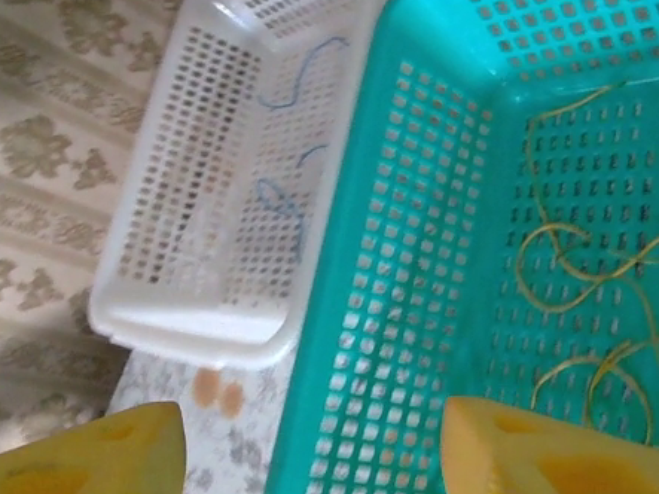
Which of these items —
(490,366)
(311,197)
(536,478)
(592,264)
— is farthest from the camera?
(311,197)

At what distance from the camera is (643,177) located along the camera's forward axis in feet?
1.012

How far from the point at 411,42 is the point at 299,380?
0.654ft

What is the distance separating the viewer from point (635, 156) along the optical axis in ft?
1.031

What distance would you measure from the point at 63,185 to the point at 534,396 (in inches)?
19.96

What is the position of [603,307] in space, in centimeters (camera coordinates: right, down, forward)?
(14.0, 3.0, 30.4)

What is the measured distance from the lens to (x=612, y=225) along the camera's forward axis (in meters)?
0.312

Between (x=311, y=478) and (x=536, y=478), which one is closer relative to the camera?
(x=536, y=478)

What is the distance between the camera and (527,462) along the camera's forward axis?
7.2 centimetres

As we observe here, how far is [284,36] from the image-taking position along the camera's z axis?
1.854ft

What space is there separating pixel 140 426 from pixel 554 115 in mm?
336

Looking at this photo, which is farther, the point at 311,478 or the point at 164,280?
the point at 164,280

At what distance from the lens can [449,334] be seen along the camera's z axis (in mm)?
344

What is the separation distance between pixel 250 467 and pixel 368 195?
0.249 m

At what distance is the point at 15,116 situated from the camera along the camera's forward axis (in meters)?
0.556

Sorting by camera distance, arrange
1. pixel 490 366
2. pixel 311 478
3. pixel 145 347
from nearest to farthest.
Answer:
pixel 311 478 → pixel 490 366 → pixel 145 347

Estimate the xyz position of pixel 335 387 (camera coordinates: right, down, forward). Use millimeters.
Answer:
(3, 71, 301)

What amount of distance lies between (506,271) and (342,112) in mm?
134

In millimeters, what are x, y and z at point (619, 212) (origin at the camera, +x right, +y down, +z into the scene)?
(153, -19, 312)

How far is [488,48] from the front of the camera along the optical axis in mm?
344

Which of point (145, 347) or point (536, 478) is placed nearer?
point (536, 478)

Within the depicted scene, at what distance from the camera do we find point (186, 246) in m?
0.532

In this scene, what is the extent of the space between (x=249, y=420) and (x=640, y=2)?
0.382 m
